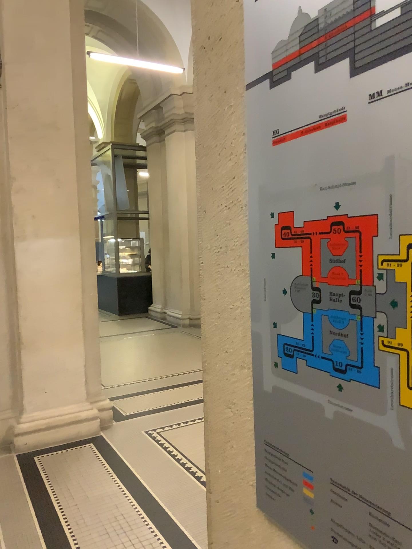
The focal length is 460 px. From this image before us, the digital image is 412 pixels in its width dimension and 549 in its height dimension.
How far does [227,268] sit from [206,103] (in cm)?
32

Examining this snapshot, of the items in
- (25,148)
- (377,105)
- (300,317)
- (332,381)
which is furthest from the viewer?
(25,148)

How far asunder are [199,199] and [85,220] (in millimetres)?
3468

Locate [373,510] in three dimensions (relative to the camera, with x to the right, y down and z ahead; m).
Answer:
(0.21, 0.30, 0.58)

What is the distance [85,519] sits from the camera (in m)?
2.76

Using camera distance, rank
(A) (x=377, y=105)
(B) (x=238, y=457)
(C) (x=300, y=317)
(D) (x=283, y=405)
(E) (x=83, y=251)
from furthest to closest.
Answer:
(E) (x=83, y=251) > (B) (x=238, y=457) > (D) (x=283, y=405) > (C) (x=300, y=317) > (A) (x=377, y=105)

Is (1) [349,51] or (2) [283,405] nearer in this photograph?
(1) [349,51]

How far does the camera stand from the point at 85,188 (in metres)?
4.19

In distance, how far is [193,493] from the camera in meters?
3.02

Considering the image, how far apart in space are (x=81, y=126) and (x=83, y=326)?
70.5 inches

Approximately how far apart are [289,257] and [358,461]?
29 cm

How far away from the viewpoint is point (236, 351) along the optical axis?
86 cm

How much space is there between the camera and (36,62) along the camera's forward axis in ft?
12.4

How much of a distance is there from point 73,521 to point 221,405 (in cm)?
236

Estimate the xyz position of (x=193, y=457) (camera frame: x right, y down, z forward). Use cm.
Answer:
(-9, 147, 357)

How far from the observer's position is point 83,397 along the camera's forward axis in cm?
408

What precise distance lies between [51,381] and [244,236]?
358cm

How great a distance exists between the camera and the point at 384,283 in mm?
543

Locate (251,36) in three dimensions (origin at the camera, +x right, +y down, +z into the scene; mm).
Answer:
(75, -381, 750)

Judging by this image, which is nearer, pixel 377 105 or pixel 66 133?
pixel 377 105

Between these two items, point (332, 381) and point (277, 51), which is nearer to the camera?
point (332, 381)

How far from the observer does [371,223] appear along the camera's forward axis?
21.8 inches

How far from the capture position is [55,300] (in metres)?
3.94
